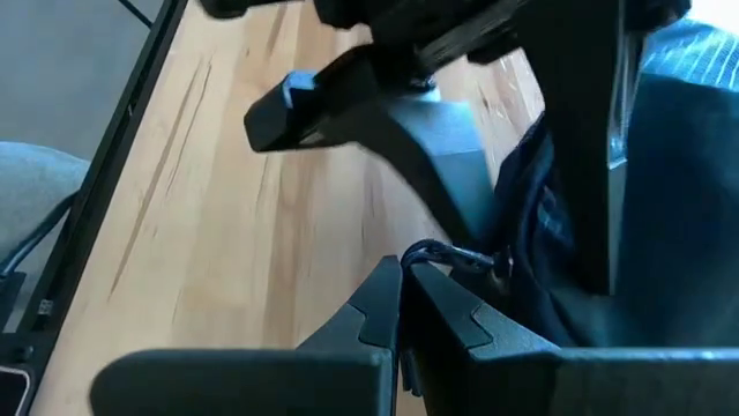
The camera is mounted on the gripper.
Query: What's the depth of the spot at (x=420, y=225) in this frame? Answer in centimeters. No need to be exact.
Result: 22 centimeters
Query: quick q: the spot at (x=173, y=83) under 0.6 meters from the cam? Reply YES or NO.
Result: YES
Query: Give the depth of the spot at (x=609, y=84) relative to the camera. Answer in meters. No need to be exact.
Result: 0.08 meters
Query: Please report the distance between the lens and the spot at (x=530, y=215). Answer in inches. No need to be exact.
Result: 4 inches
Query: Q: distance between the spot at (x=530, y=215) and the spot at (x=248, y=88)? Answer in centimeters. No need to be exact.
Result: 24 centimeters
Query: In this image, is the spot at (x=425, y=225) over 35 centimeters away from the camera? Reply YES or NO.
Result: NO
